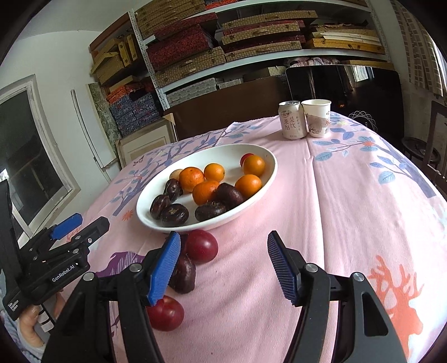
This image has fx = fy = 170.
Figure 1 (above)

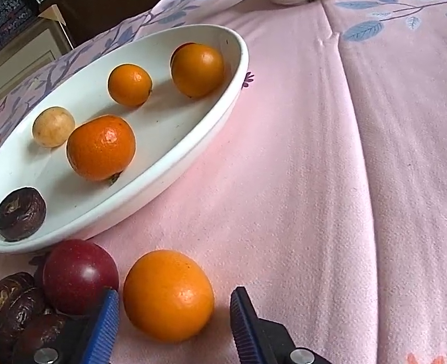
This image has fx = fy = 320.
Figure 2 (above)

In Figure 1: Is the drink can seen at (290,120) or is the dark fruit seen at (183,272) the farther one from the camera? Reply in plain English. That's the drink can.
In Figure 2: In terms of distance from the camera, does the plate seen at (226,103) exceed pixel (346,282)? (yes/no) Yes.
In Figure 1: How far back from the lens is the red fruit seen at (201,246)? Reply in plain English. The depth is 0.176 m.
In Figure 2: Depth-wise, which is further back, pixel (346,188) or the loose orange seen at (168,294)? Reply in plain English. My answer is pixel (346,188).
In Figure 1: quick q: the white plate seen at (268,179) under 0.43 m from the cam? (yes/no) Yes.
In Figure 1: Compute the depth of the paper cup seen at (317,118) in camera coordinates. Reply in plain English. 0.322 m or so.
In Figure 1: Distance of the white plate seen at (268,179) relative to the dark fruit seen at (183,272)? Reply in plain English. I'd say 0.162 m.
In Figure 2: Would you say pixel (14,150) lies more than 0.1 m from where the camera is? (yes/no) Yes.
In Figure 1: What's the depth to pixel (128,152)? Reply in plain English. Looks like 1.326 m.
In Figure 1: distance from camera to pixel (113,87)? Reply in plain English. About 1.163 m.
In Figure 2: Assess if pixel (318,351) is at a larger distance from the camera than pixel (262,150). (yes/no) No.
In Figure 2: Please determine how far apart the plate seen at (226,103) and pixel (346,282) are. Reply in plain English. Estimated: 0.101 m.
